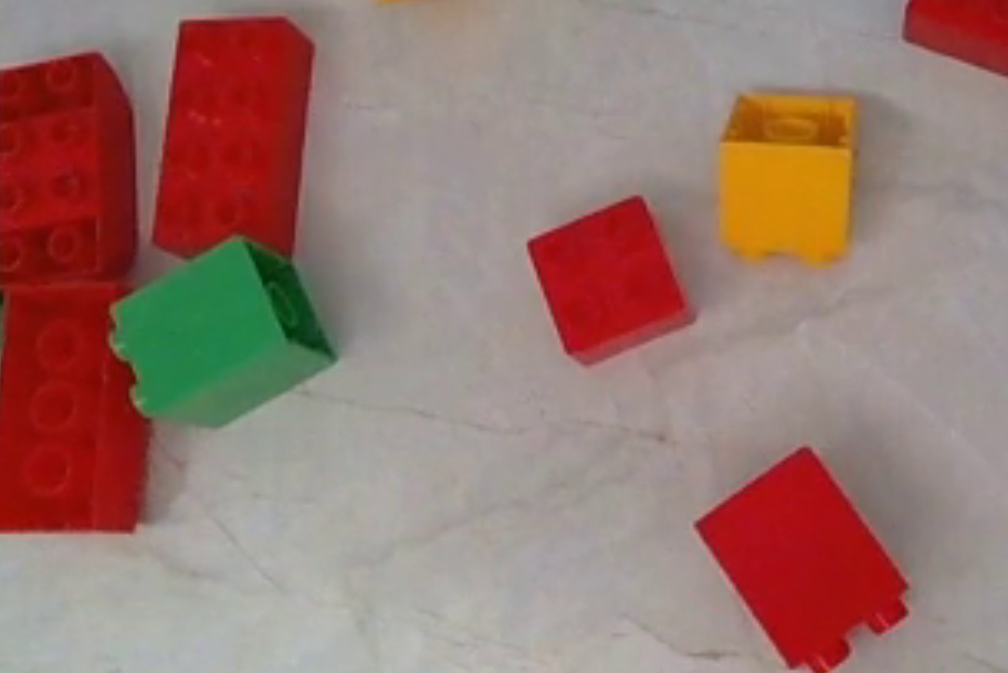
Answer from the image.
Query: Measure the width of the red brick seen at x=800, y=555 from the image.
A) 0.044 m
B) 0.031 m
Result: B) 0.031 m
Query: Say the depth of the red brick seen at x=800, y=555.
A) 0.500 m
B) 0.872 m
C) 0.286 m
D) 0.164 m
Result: C) 0.286 m
